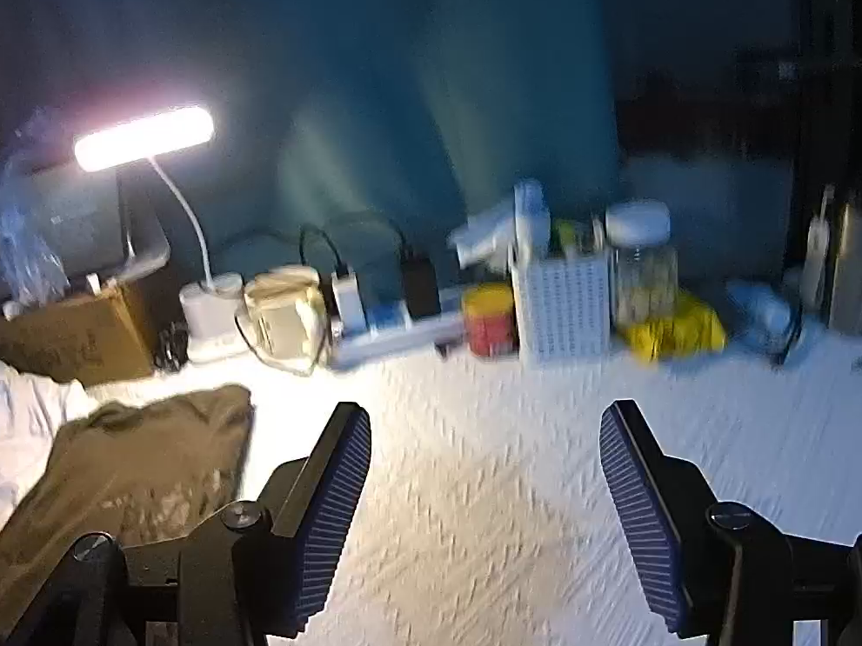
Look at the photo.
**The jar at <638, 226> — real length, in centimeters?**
approximately 11.9 cm

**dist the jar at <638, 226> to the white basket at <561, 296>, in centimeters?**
approximately 10.2 cm

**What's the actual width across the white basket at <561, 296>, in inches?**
approximately 3.7 in

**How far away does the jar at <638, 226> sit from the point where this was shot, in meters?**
approximately 0.497 m

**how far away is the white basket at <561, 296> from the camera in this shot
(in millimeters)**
approximately 523 mm

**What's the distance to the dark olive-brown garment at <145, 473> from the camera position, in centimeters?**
approximately 40.7 cm

